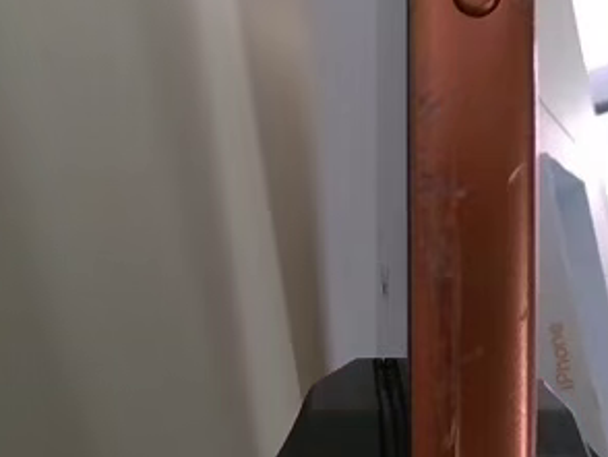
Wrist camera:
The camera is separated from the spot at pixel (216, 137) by 0.197 metres.
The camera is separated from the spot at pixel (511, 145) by 0.061 metres.
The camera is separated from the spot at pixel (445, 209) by 0.060 metres.
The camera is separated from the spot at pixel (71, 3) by 0.164 metres.
